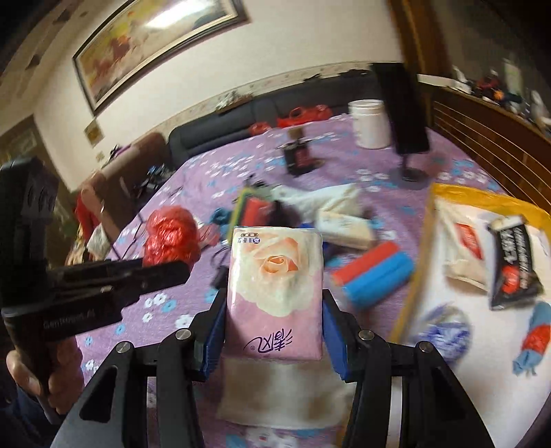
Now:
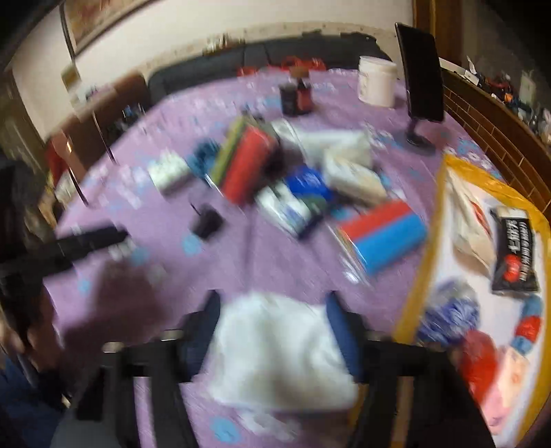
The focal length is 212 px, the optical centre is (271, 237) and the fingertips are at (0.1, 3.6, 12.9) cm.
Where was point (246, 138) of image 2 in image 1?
[248, 208]
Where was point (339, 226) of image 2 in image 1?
[332, 273]
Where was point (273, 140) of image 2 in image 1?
[272, 207]
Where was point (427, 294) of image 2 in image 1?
[414, 324]
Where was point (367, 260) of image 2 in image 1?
[357, 301]
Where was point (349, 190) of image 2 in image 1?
[339, 241]
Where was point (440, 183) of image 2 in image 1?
[431, 213]
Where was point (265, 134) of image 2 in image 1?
[265, 202]
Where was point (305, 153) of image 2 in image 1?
[302, 214]
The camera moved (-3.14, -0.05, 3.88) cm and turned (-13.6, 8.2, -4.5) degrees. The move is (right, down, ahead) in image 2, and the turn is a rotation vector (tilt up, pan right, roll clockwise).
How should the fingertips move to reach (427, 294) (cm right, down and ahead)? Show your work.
Match in image 1: (414, 324)
Lens distortion: too large to triangulate
Depth ≈ 12.6 cm
Right of the camera ≈ 11.9 cm
Down from the camera ≈ 4.3 cm
Offset = (right, down, depth) - fingertips = (11.9, 4.3, 12.6) - (0.1, 3.6, 12.9) = (11.8, 0.7, -0.3) cm
Would closing now pinch that exact spot? no
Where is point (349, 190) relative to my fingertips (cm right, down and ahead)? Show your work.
Match in image 1: (339, 241)
Lens distortion: too large to triangulate
Depth ≈ 18.8 cm
Right of the camera ≈ 7.4 cm
Down from the camera ≈ -4.5 cm
Offset = (right, down, depth) - fingertips = (7.4, -4.5, 18.8) - (0.1, 3.6, 12.9) = (7.3, -8.1, 5.9) cm
Would closing now pinch that exact spot? no
